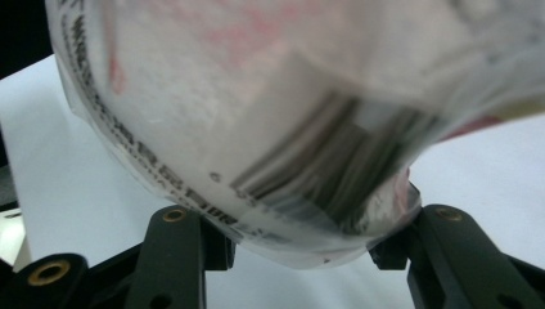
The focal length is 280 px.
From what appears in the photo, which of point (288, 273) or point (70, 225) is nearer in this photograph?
point (288, 273)

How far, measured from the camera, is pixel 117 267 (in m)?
0.064

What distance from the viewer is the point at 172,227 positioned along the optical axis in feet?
0.223

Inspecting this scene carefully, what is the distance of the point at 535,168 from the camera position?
160 mm

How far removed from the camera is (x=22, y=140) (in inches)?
9.83

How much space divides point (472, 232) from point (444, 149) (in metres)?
0.131

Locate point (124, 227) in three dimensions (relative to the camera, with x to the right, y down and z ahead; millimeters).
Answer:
(-97, 48, 183)

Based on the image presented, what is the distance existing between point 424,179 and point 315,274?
0.284ft

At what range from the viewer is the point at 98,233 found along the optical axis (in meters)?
0.184

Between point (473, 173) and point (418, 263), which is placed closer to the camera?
point (418, 263)

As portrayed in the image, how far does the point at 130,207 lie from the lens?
0.625ft

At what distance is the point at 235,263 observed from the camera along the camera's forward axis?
0.157 meters

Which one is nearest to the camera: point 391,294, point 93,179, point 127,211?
point 391,294

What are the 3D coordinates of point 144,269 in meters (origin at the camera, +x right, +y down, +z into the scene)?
(-0.025, 0.023, 0.055)

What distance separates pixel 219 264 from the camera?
0.079 metres

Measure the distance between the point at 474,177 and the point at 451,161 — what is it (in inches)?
0.58

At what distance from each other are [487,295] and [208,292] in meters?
0.134

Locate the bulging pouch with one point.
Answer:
(288, 97)
